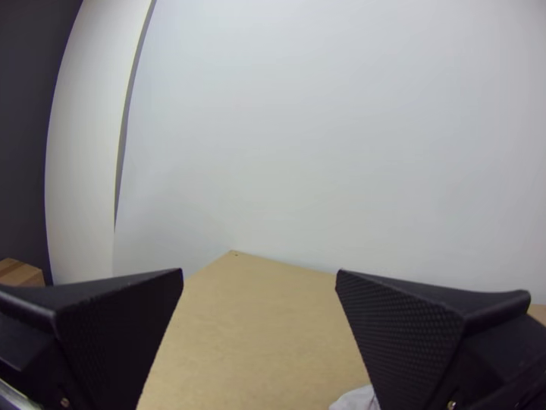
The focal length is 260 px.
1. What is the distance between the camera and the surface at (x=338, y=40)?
0.508 meters
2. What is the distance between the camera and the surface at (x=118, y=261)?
0.725 meters
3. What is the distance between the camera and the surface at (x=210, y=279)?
0.445 meters
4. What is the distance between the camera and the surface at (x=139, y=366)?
0.063 meters
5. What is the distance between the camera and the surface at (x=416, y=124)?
0.495 meters
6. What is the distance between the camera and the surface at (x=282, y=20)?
0.530 meters
